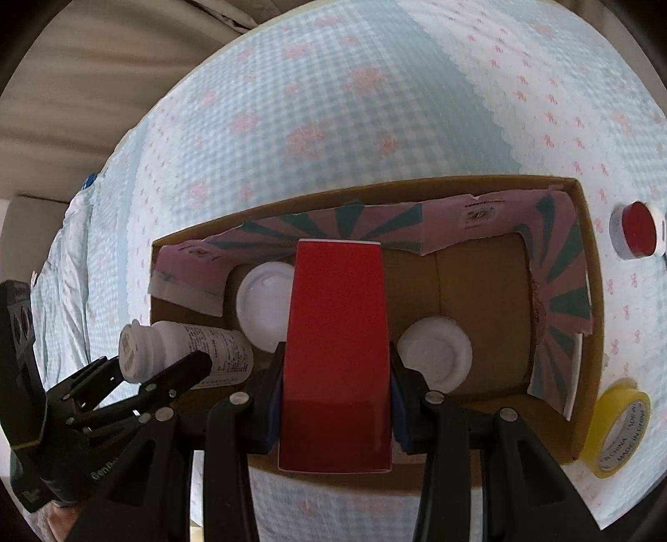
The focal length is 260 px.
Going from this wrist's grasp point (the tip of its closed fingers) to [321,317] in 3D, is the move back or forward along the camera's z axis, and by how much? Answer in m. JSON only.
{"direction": "back", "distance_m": 0.024}

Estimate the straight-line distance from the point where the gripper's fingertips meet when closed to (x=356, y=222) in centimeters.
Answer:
6.9

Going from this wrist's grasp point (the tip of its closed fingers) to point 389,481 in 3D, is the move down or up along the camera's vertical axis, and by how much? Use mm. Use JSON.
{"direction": "down", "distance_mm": 76}

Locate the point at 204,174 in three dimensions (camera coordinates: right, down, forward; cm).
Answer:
(-17.4, -13.6, 29.2)

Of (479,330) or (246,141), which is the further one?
(246,141)

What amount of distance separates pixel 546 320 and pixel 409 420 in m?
0.132

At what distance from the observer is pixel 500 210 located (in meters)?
0.125

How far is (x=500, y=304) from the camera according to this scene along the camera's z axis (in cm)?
16.1

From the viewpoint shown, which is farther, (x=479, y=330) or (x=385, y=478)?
(x=479, y=330)

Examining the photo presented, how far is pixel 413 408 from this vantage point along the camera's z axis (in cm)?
7.4

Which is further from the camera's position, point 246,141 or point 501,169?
point 246,141

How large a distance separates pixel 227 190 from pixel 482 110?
28.6 cm

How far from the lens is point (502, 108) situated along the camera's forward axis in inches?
6.61

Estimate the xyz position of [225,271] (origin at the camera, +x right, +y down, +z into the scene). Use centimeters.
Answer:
(-10.8, -0.6, 23.8)

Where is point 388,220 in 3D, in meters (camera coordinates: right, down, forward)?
(0.029, -0.031, 0.138)

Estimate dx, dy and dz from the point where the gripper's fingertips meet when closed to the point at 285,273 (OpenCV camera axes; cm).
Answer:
(-3.5, -3.9, 4.5)

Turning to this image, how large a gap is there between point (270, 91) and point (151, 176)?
27.3cm

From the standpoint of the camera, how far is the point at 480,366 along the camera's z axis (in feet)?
0.534

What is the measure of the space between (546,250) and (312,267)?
145 millimetres

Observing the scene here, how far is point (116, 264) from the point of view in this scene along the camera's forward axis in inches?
14.91

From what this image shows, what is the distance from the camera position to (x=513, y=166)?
0.167 m

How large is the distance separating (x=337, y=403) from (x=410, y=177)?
18.2 centimetres

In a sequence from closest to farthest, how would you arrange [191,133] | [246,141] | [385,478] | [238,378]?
[385,478]
[238,378]
[246,141]
[191,133]

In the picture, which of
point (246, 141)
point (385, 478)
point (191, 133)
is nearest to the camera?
point (385, 478)

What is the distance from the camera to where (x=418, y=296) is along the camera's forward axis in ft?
0.610

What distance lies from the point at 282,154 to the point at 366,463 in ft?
0.884

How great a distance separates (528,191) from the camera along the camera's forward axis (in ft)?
0.332
